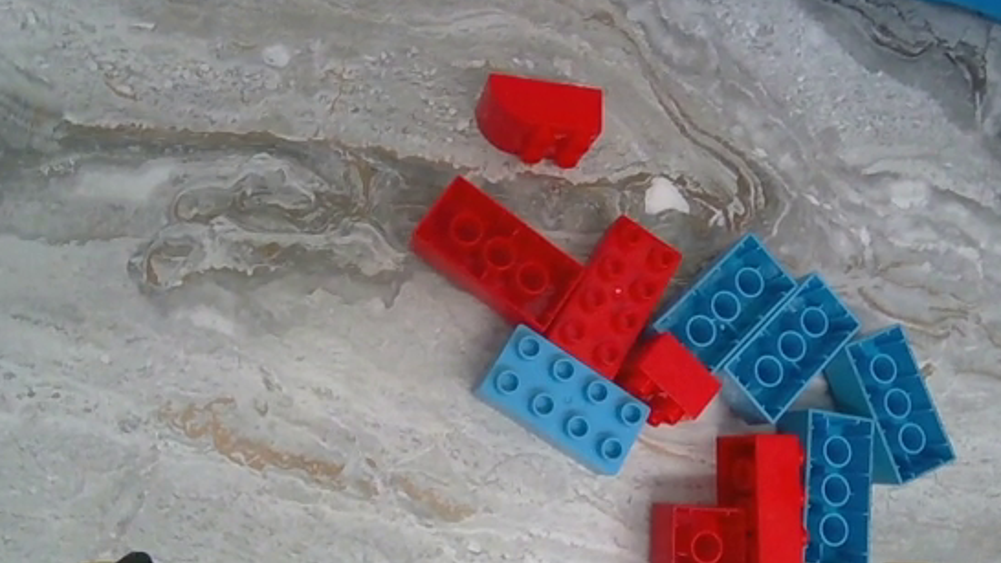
Q: Putting the blue brick located at (534, 382) and the light blue lego located at (877, 382) in a lunchbox without changing their sideways order in the image, on which side does the light blue lego located at (877, 382) end up: left or right?
A: Right.
Q: When pixel columns are numbered from the left, which object has the smaller column index, the blue brick located at (534, 382) or the light blue lego located at (877, 382)?
A: The blue brick.
